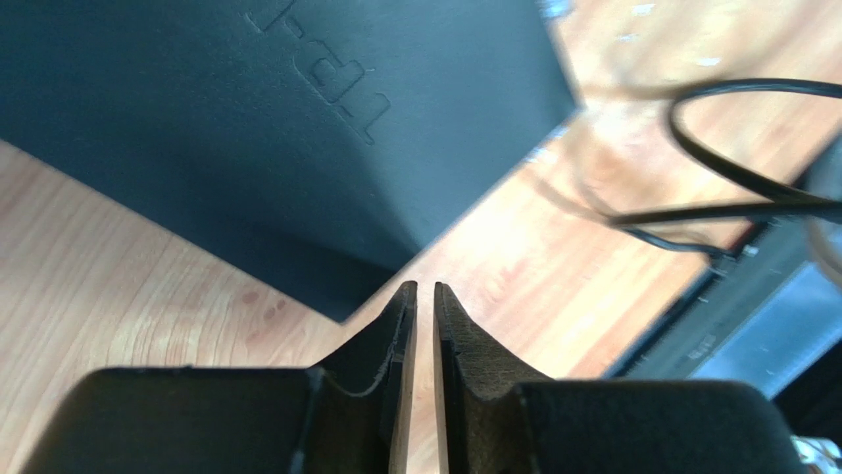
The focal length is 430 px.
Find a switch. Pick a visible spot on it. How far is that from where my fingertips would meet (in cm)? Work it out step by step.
Where the fingertips would meet: pixel (424, 295), depth ≈ 14.9 cm
Switch: pixel (277, 128), depth ≈ 9.1 cm
Forward = object depth − fingertip depth = 9.1 − 14.9 = -5.8 cm
Right of the fingertips ≈ -3.1 cm
Down from the fingertips ≈ -4.3 cm
Straight-line distance = √(forward² + right² + down²) = √((-5.8)² + (-3.1)² + (-4.3)²) = 7.9 cm
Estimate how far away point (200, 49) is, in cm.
7.7
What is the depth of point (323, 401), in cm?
3.6
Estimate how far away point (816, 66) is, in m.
0.217
